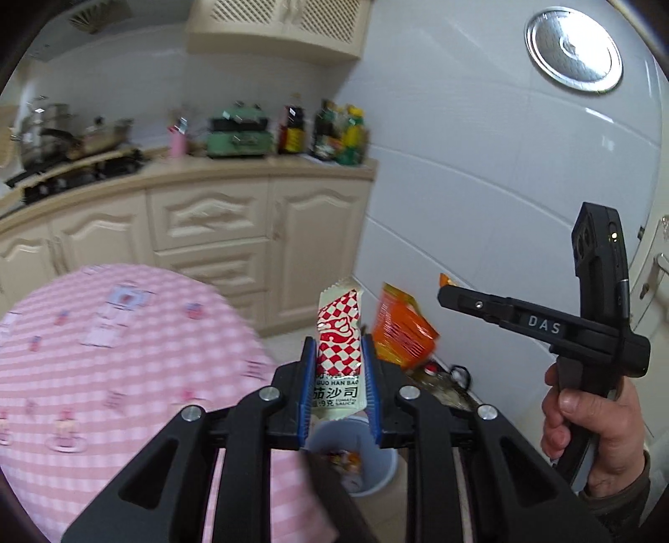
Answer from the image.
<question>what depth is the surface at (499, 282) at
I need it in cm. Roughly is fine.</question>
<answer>60</answer>
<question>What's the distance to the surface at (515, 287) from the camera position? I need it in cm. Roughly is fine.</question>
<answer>56</answer>
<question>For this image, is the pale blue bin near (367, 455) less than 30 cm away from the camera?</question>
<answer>nope</answer>
